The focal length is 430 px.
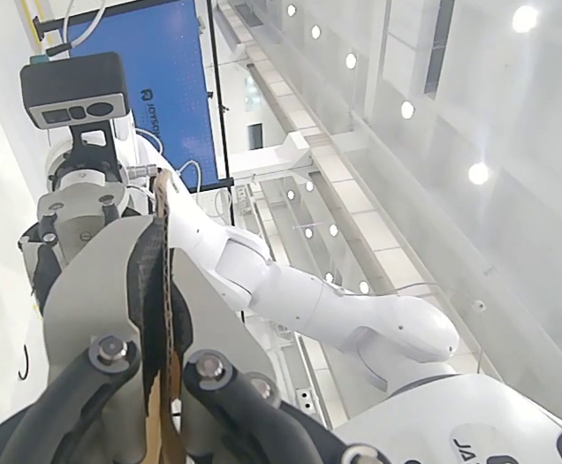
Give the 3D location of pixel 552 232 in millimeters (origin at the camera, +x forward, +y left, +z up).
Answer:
(4373, -2345, -10)

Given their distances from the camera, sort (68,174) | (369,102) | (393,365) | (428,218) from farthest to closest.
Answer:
1. (369,102)
2. (428,218)
3. (393,365)
4. (68,174)

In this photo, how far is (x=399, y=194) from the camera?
19.648 feet

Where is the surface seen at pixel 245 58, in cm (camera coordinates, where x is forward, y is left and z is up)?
(738.6, 59.6, 293.0)

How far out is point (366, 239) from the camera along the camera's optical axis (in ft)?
19.65

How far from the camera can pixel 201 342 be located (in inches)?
3.72

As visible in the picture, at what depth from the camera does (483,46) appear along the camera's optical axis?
15.038 ft

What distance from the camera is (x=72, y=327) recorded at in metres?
0.09

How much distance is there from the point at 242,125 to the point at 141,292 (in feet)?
23.57

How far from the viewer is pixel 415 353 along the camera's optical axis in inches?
25.16

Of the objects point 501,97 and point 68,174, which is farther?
point 501,97

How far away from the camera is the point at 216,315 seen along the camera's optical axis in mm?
104

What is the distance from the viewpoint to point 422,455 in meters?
0.47

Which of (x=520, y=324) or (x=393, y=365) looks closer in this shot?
(x=393, y=365)

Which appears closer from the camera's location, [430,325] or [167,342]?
[167,342]

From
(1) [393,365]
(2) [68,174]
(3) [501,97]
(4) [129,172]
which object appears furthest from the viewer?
(3) [501,97]

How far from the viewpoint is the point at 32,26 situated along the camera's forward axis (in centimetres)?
245.7

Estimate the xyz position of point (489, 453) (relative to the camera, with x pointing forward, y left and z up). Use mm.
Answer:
(455, -202, -216)

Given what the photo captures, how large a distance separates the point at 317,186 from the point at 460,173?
2.23m

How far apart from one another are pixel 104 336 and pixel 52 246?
22.6 cm

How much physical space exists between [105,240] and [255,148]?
7076 millimetres

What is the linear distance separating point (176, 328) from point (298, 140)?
6.78 meters

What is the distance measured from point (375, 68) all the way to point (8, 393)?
6.11 metres
